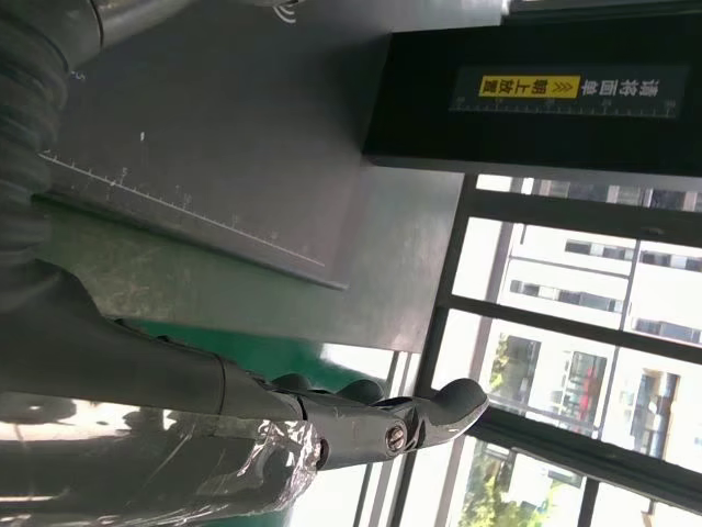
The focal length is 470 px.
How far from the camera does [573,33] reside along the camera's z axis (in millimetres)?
422

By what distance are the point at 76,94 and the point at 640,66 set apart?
0.42 metres

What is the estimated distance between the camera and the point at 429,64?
0.49 metres

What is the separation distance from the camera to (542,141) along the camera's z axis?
16.44 inches

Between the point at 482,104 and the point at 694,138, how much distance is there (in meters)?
0.18

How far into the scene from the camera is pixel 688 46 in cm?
37.3

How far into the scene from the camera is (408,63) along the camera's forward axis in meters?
0.50

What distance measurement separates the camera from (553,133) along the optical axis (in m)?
0.41

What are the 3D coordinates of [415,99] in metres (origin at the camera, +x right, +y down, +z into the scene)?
(0.067, -0.170, 0.489)

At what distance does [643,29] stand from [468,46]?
0.15m

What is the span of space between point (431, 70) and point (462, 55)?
34mm

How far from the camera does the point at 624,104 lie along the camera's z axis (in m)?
0.39

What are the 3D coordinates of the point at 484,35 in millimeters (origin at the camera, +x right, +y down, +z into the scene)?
(133, -226, 465)

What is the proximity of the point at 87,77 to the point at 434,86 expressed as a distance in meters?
0.33

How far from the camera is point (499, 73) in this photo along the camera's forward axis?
1.473ft

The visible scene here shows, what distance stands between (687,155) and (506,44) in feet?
0.64

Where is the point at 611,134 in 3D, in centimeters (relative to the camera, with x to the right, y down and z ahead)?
(22.0, -10.9, 39.0)

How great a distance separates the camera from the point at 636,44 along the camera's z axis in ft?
1.29
